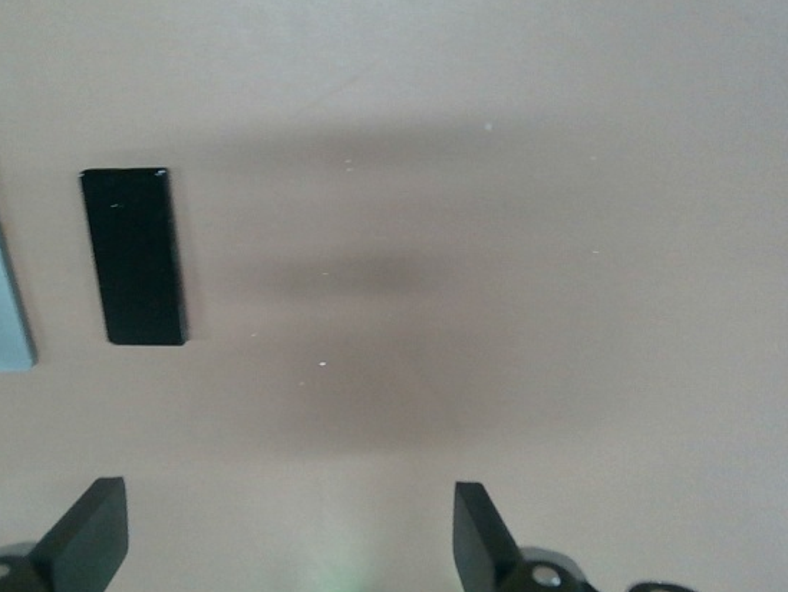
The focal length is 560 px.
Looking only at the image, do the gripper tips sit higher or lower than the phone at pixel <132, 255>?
The gripper tips are lower in the image.
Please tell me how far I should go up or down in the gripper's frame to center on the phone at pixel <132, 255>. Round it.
Shift 0.06 m up.
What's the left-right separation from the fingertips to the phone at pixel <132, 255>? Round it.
For the phone at pixel <132, 255>: 0.16 m left.
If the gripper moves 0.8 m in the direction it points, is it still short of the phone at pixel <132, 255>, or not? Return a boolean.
False
